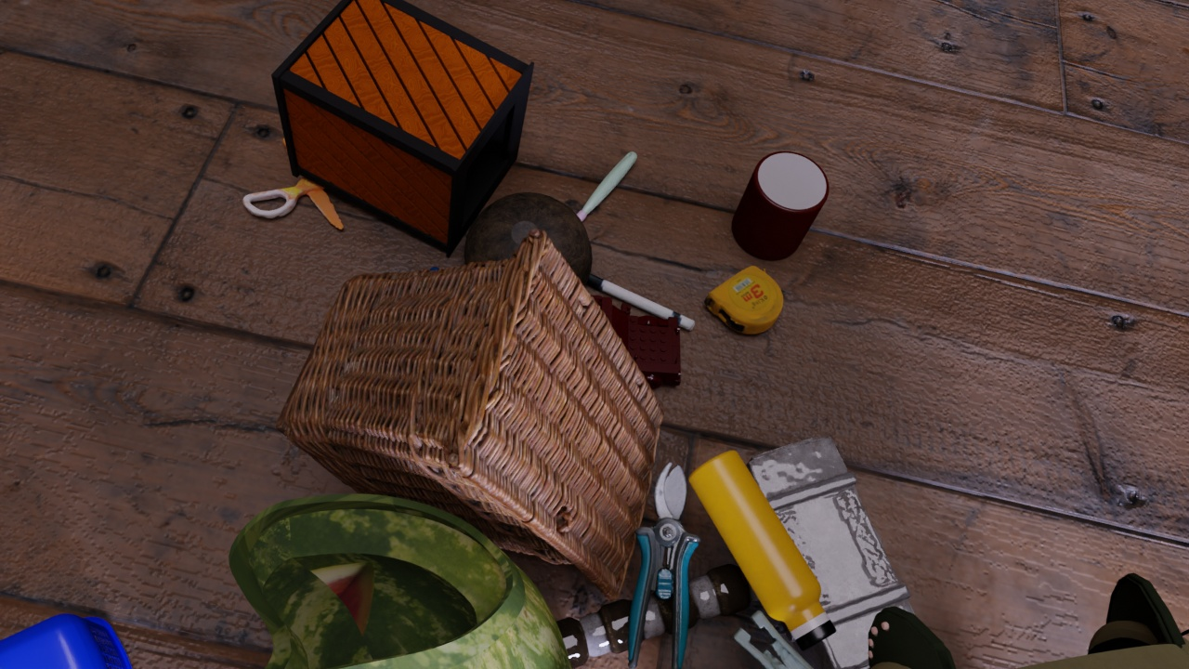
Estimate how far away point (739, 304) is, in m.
0.798
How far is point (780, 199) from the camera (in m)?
0.807
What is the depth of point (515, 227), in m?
0.756
